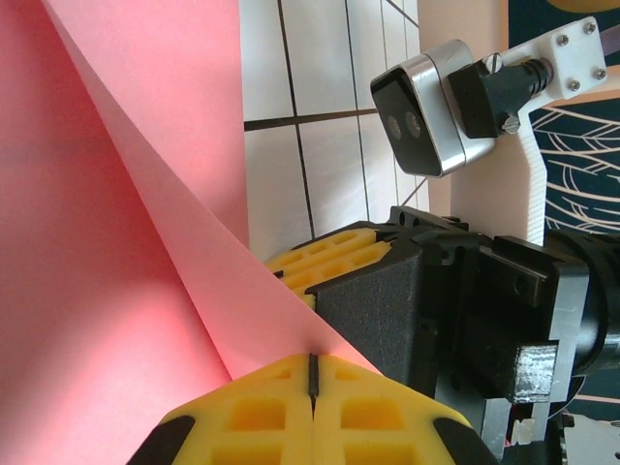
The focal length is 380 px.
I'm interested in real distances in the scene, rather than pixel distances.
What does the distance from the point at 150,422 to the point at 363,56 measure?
0.282 metres

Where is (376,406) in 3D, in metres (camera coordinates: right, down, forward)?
(0.013, 0.032, 0.072)

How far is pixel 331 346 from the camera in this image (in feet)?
0.304

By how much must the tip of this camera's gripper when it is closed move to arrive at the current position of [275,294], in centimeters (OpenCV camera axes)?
(-0.9, -2.0, 0.1)

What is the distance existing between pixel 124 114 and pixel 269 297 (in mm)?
59

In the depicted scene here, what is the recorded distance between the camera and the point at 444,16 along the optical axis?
542mm

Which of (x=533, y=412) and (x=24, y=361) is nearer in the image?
(x=24, y=361)

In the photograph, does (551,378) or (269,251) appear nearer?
(551,378)

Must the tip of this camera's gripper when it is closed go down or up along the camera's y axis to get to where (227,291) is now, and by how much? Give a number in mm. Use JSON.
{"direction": "up", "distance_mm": 19}

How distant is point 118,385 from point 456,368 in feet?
0.356

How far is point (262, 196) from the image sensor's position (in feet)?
0.553

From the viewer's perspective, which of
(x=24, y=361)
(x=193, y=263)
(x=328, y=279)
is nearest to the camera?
(x=24, y=361)

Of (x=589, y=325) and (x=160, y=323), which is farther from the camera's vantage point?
(x=589, y=325)

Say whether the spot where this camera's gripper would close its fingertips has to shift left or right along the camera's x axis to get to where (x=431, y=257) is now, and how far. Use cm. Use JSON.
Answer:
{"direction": "right", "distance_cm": 4.0}

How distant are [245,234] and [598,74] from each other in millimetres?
133

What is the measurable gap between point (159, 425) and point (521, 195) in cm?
12.7

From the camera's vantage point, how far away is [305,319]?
3.67 inches

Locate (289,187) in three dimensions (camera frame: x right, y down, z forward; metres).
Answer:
(-0.009, -0.023, 0.190)

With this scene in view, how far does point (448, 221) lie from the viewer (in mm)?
160

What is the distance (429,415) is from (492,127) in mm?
93

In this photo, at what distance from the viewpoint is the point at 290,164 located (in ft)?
0.625

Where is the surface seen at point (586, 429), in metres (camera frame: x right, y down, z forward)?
(0.256, 0.179, 0.349)

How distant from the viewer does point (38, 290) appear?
0.086m

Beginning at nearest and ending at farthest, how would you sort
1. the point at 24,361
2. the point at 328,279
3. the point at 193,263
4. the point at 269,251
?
1. the point at 24,361
2. the point at 193,263
3. the point at 328,279
4. the point at 269,251

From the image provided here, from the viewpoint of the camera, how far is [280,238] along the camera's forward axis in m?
0.182

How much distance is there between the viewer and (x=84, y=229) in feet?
0.314

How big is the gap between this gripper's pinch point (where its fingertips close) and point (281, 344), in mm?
13
